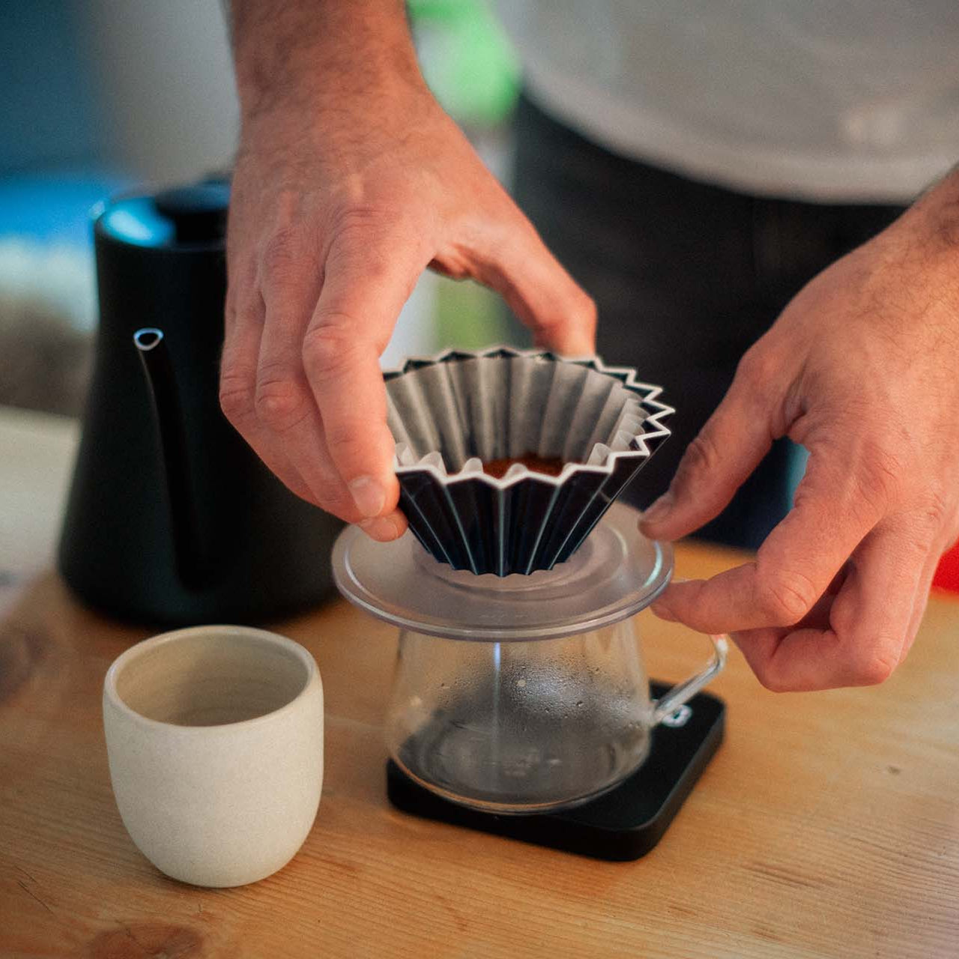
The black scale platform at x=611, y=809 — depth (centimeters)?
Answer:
Somewhere near 65 cm.
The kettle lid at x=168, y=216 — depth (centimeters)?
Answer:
Somewhere near 75 cm.
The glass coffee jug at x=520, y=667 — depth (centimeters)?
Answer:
Somewhere near 64 cm.
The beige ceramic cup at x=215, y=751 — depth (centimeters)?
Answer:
Somewhere near 60 cm.
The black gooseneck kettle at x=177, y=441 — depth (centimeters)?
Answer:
Somewhere near 72 cm.
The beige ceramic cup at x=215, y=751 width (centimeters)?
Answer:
Best guess: 7 cm.
